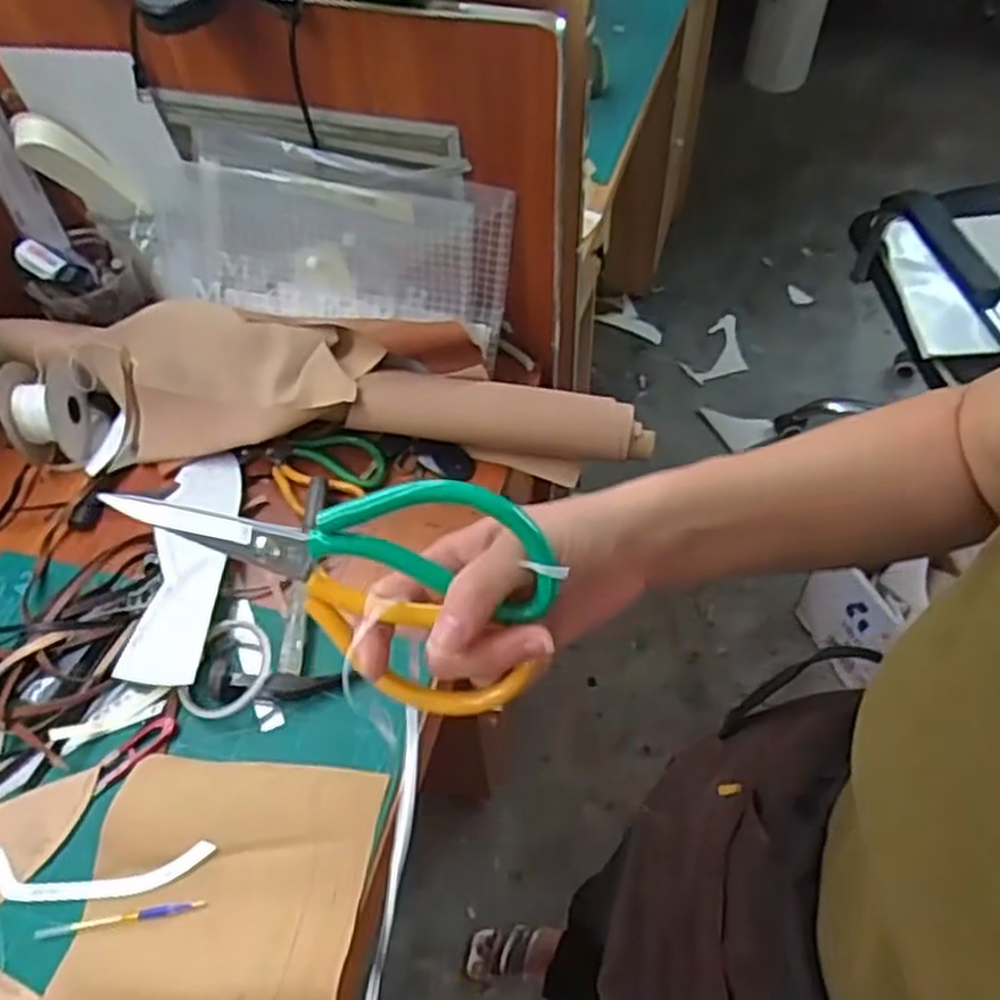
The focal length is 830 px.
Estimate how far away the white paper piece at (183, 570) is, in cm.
77.1
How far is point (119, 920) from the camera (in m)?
0.62
